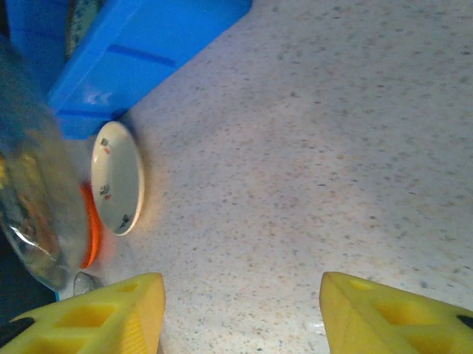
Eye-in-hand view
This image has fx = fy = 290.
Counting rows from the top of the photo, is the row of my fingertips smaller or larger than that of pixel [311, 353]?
smaller
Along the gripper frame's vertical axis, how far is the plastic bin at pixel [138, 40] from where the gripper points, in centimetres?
7.1 centimetres up
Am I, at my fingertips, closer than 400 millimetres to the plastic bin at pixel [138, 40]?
yes
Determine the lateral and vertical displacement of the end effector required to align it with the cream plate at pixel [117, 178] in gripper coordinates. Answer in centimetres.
17.5 centimetres left and 10.9 centimetres down
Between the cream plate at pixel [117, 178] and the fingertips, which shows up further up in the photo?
the cream plate at pixel [117, 178]
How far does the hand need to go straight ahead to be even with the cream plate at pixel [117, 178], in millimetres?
302 millimetres
